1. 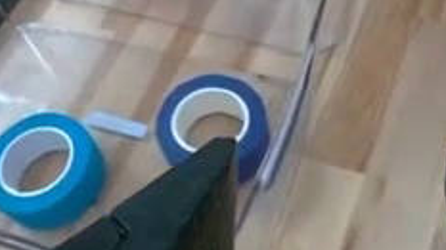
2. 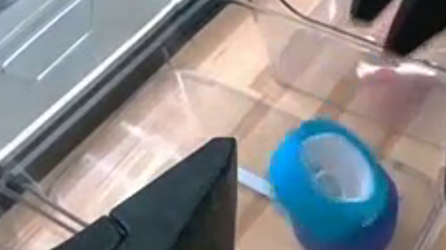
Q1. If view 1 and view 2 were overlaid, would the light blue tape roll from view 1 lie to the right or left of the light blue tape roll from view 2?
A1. left

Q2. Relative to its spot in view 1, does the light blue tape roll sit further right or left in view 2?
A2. right

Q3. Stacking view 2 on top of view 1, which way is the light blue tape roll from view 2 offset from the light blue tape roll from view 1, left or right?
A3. right

